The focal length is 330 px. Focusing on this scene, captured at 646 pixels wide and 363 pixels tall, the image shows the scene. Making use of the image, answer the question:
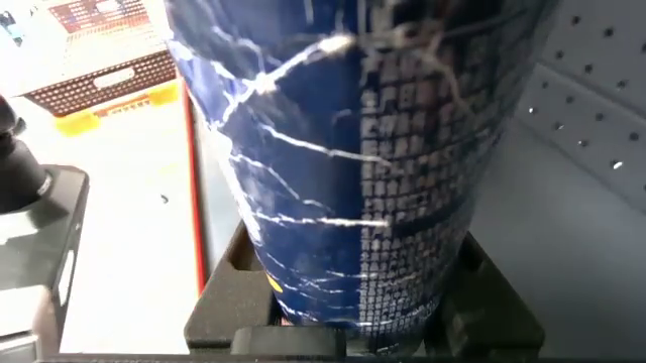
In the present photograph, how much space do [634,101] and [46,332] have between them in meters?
0.536

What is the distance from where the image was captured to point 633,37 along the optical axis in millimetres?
191

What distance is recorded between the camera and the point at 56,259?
0.375m

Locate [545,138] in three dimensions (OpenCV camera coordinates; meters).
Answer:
(0.182, -0.034, 0.265)

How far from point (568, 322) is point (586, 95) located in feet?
0.501

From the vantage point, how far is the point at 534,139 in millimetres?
274

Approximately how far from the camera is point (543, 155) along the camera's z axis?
264 millimetres

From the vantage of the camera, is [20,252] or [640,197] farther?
[20,252]

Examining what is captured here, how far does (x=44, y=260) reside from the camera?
0.371 metres

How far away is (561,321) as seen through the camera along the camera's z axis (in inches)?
8.18

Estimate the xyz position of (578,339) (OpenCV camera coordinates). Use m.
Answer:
(0.159, 0.098, 0.201)

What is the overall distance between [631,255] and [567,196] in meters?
0.051

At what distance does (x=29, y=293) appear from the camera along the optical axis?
1.127 ft

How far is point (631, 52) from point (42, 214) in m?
0.583

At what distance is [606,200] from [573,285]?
6.4 centimetres

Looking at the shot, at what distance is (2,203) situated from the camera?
377mm

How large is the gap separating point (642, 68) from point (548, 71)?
0.207ft

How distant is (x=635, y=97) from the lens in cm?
19.6

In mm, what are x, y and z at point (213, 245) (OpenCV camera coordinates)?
(-85, 51, 258)

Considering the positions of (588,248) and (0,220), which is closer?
(588,248)

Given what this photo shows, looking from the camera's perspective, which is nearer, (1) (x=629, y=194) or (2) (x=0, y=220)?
(1) (x=629, y=194)
